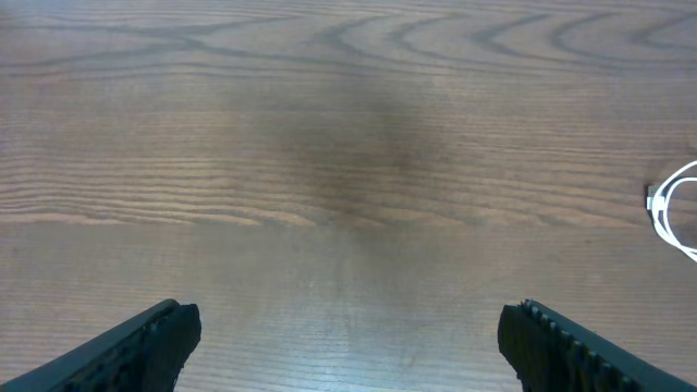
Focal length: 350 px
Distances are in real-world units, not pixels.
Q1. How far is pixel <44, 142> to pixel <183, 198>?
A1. They're about 20.3 centimeters apart.

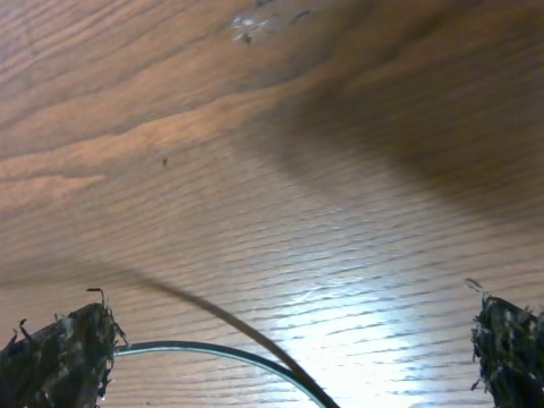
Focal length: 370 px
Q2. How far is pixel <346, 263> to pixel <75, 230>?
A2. They're about 16.0 centimeters apart.

